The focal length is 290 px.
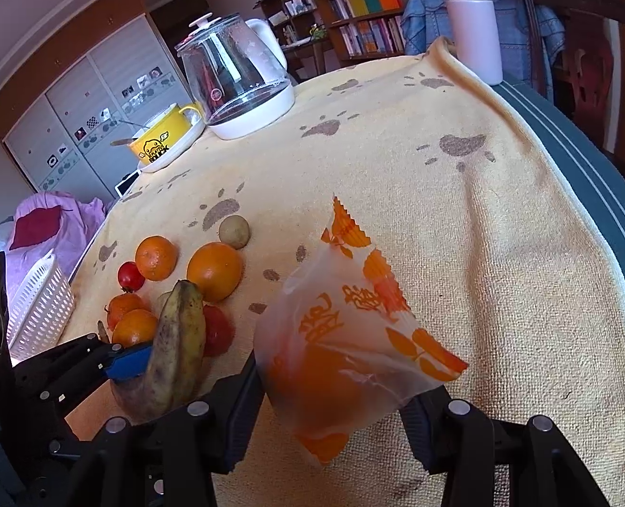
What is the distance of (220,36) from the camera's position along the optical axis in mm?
316

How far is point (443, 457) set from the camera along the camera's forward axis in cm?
5.7

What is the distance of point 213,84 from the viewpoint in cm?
37.0

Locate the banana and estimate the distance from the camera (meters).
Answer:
(179, 339), 0.132 meters

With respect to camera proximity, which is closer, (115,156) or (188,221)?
(188,221)

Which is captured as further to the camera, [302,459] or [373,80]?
[373,80]

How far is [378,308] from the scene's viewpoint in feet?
0.260

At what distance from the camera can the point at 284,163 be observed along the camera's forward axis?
11.52 inches

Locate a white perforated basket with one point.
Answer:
(39,304)

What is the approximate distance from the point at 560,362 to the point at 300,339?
4.32 inches

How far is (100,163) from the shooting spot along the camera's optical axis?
2846 millimetres

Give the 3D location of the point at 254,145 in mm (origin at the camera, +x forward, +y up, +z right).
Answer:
(363, 143, -77)

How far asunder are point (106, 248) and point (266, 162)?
290mm

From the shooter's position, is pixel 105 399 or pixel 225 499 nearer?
pixel 225 499

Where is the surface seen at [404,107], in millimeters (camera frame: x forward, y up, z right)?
(284, 163, 98)

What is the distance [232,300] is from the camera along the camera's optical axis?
196 mm

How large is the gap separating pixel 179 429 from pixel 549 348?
0.467ft

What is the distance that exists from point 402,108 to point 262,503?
1.170 ft

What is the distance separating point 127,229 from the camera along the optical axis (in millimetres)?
375
